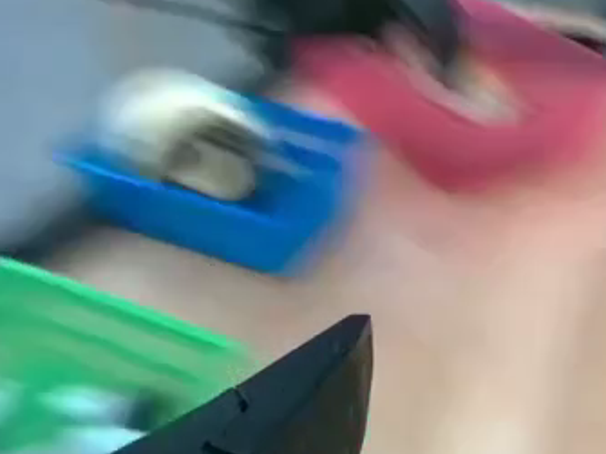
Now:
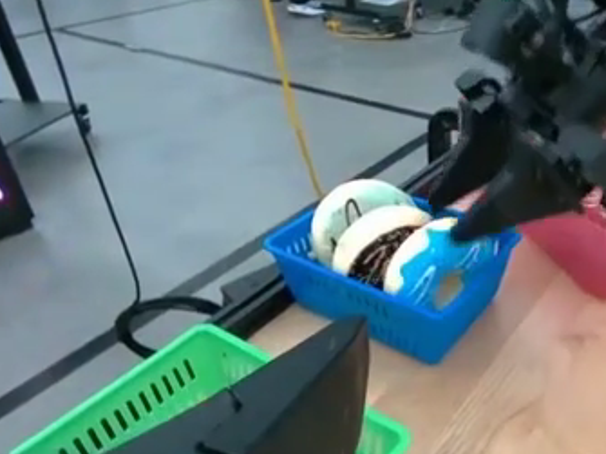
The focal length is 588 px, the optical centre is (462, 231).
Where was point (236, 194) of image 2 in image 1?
[59, 118]
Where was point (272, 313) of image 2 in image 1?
[69, 233]
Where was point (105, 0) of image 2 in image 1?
out of view
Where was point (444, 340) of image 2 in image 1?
[285, 249]
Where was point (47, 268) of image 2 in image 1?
out of view
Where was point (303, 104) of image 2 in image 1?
[134, 13]
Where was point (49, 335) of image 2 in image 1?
out of view
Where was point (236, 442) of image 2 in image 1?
on the gripper
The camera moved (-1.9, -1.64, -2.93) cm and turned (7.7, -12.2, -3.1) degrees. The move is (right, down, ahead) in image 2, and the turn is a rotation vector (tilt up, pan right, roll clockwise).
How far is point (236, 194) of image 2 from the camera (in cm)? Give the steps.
Same point in image 1: (59, 118)
Lens distortion: small
With the camera's turn undone = (59, 118) rotated by (-7.7, 12.2, 3.1) degrees = (230, 191)
Shift in x = 230 - 236 = -6 px, too small to triangulate
Estimated depth ≈ 225.7 cm
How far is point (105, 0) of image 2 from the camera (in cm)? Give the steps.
Same point in image 1: out of view, so can't triangulate
Estimated depth ≈ 501.0 cm
